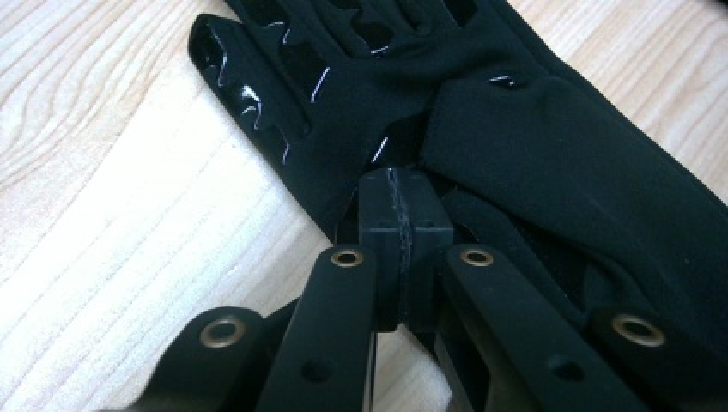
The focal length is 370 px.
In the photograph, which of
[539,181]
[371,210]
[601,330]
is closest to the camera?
[601,330]

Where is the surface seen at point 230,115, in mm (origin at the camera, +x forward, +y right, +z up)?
(120, -43, 29)

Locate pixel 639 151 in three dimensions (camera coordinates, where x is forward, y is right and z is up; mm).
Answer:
(111, 83, 16)

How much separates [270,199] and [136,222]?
0.131 feet

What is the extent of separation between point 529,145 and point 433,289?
5.8 centimetres

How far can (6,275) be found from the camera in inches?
4.11

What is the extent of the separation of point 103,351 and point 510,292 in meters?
0.11

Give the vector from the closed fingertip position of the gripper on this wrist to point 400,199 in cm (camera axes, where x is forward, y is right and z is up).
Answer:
(-2.0, -0.1, 0.3)

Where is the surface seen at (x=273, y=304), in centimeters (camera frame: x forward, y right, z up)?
(10.6, -2.6, -2.8)

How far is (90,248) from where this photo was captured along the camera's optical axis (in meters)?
0.11

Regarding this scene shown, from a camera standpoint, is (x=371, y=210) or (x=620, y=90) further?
(x=620, y=90)

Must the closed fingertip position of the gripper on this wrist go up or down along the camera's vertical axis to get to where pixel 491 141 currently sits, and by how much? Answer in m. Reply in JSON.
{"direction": "up", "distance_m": 0.021}

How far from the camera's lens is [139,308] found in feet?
0.34

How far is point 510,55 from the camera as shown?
0.12 meters

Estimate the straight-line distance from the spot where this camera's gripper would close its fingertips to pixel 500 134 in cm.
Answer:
3.9

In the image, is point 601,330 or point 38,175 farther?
point 38,175

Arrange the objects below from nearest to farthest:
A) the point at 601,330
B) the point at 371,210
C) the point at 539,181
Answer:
1. the point at 601,330
2. the point at 371,210
3. the point at 539,181

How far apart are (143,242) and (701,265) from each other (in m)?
0.16

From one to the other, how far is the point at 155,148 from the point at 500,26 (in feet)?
0.39

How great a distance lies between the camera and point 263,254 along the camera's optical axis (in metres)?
0.11

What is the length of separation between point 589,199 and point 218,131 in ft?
0.38

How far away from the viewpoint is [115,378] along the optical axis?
99 mm

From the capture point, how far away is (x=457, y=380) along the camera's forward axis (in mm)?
71

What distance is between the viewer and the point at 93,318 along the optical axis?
10.3 centimetres

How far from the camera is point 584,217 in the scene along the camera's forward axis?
0.10m

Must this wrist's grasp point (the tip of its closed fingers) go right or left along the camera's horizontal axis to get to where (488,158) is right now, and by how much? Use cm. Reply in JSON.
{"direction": "right", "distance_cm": 2.6}

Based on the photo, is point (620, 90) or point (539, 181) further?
point (620, 90)
